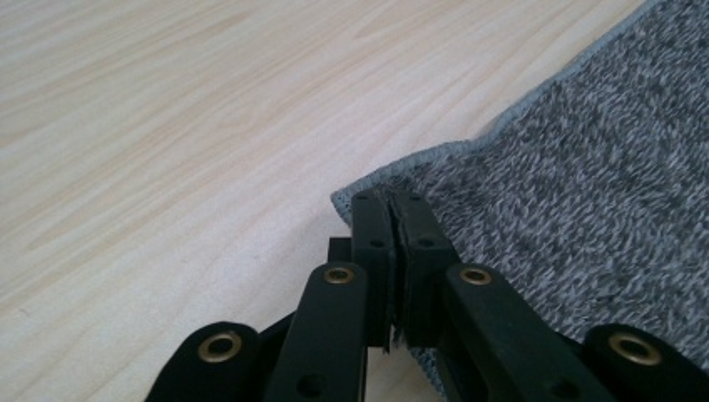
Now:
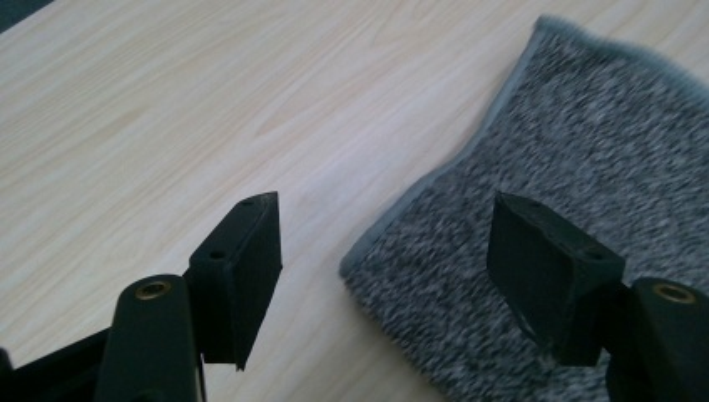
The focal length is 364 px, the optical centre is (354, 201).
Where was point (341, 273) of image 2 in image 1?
moved
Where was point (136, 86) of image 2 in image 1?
out of view
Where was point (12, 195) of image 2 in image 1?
[123, 75]
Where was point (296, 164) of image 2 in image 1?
[394, 61]
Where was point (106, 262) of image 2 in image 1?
[217, 129]
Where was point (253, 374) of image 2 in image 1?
hidden
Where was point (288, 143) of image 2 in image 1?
[386, 45]
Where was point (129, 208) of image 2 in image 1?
[237, 89]
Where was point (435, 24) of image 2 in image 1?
out of view
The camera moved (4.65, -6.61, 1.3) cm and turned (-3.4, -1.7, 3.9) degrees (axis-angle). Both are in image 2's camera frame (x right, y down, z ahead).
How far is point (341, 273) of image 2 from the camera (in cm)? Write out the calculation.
Match in image 1: it moved, so can't triangulate
Depth by eye ≈ 14.3 cm
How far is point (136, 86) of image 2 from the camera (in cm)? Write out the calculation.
Match in image 1: out of view, so can't triangulate
Depth by eye ≈ 19.3 cm
